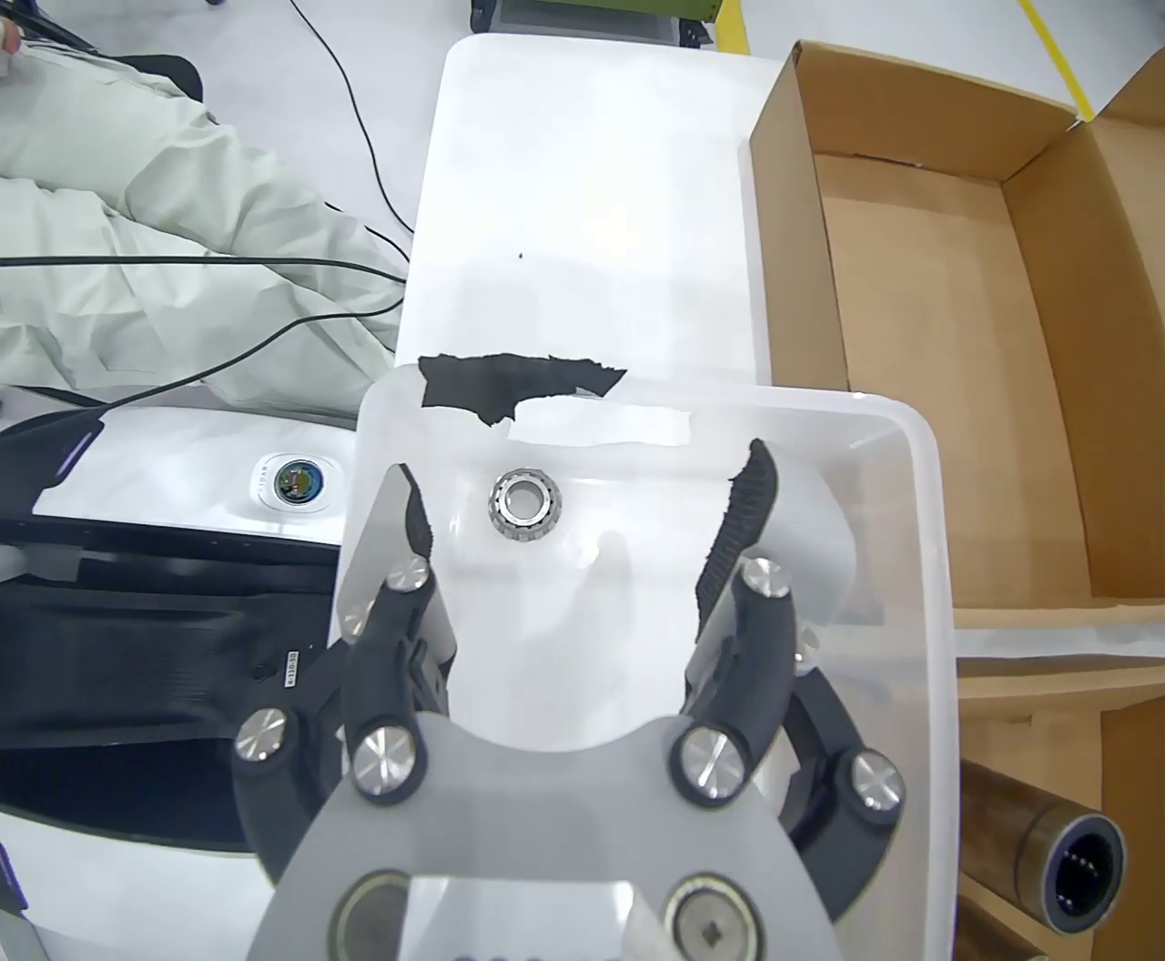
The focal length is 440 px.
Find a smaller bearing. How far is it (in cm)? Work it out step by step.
Pixel: (523, 499)
Edges: (489, 505), (561, 505)
Apparent size = 561 - 489 = 72 px
True size ≈ 3.6 cm
Distance from the camera = focal length · true size / apparent size = 440 · 3.6 / 72 = 22.0 cm
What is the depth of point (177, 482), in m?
0.45
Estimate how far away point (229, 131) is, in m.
0.42
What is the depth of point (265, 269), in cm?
43.2
